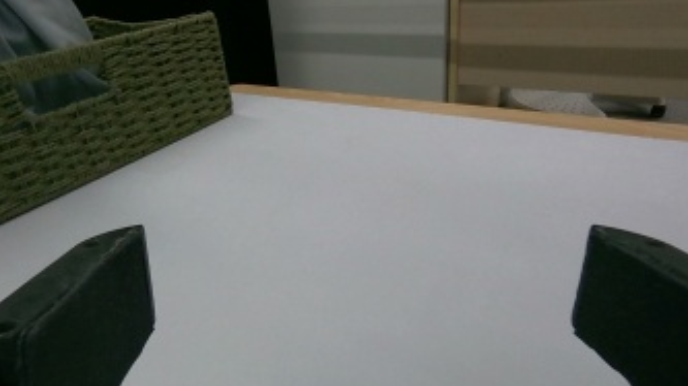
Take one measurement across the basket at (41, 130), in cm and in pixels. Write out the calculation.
Physical size ≈ 11.5 cm
Edges: (11, 62), (69, 190)
Size in pixels = √((69 - 11)² + (190 - 62)²) = 141 px
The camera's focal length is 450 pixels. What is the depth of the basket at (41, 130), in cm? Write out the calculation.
Depth = focal length · physical size / size in pixels = 450 · 11.5 / 141 = 36.7 cm
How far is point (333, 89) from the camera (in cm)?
177.9
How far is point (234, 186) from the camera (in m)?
0.388
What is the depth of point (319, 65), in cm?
175.7
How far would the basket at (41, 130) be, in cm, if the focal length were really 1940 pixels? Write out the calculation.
Depth = focal length · physical size / size in pixels = 1940 · 11.5 / 141 = 158.2 cm
